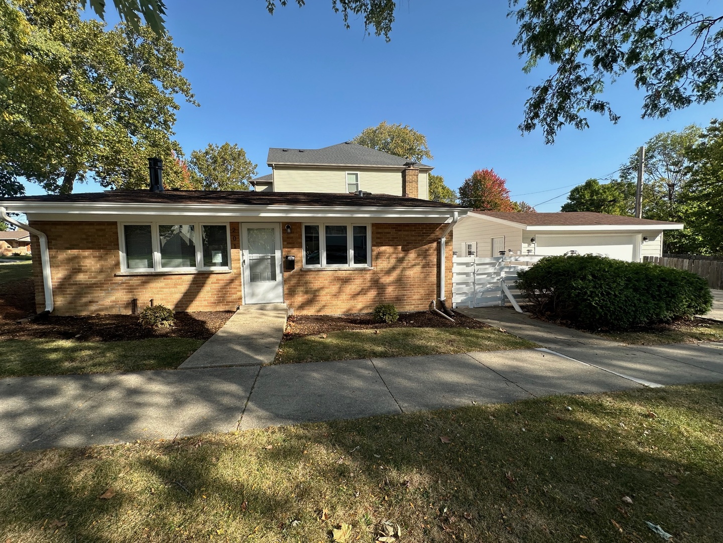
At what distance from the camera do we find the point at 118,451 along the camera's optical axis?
7.75 ft

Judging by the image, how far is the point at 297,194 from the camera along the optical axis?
9.30 m

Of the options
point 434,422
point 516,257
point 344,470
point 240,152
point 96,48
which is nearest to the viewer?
point 344,470

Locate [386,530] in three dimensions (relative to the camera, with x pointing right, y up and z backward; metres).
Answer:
(0.15, -1.50, -1.71)

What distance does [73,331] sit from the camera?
5.71m

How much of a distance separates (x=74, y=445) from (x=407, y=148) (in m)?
36.3

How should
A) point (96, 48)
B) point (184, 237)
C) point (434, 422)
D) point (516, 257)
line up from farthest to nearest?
1. point (96, 48)
2. point (516, 257)
3. point (184, 237)
4. point (434, 422)

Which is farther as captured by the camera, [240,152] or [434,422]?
[240,152]

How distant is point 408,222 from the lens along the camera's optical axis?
24.8 ft

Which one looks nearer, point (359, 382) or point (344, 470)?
point (344, 470)

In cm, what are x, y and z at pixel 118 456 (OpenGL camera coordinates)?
(-188, -144, -229)

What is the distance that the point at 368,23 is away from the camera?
508cm

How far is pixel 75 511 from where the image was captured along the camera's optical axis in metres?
1.80

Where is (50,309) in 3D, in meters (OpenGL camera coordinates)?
(-6.96, -0.85, -6.61)

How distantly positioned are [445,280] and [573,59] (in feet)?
18.0

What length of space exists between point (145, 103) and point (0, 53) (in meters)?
10.0

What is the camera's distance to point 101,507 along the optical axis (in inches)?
71.9

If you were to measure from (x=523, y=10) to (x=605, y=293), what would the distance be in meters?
5.94

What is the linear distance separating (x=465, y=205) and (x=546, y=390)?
3380 cm

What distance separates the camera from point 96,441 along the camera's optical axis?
250cm

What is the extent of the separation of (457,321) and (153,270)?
725cm

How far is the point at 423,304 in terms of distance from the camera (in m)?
7.96

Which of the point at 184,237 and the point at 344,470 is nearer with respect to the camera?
the point at 344,470
